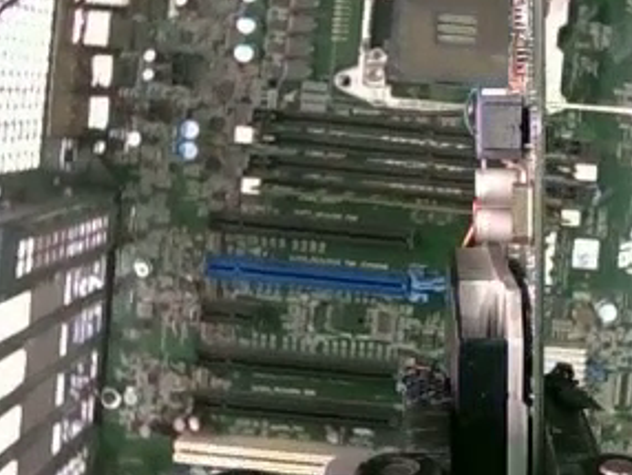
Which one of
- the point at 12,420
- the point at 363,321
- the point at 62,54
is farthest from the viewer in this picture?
the point at 363,321

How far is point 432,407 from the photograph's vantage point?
0.138m

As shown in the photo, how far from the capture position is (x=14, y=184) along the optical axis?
0.351 meters

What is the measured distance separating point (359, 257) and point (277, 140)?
0.064 m

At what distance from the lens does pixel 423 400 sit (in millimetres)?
142

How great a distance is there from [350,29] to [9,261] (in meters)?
0.168

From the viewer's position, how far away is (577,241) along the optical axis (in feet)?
1.254

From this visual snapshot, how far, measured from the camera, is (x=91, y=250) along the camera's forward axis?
385 millimetres

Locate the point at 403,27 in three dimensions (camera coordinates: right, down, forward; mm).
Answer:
(38, -93, 378)

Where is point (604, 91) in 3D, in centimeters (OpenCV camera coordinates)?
(12.8, -6.5, 37.1)

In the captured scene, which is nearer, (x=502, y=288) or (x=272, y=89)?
(x=502, y=288)

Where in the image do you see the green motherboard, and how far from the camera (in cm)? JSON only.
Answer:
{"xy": [301, 58], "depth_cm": 38.5}

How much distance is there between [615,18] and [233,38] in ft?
0.562

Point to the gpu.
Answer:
(502, 149)

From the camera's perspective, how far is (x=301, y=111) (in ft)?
1.273

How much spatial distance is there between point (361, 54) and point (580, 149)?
0.106 m

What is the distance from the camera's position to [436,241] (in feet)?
1.276

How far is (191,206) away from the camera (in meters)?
0.405

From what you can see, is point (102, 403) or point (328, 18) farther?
point (102, 403)
